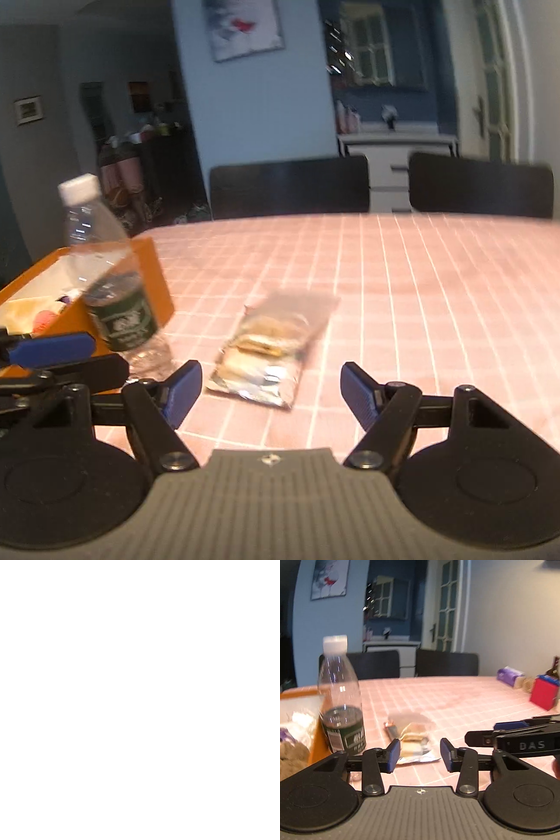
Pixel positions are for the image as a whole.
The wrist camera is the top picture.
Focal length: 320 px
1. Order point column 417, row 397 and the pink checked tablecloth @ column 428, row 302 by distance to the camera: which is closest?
point column 417, row 397
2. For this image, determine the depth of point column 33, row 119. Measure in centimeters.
164.6
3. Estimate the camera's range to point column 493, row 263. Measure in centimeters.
43.9
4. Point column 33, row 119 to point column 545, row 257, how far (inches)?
112.5
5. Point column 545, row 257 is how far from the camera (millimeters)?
427
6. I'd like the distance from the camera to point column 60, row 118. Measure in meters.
1.920
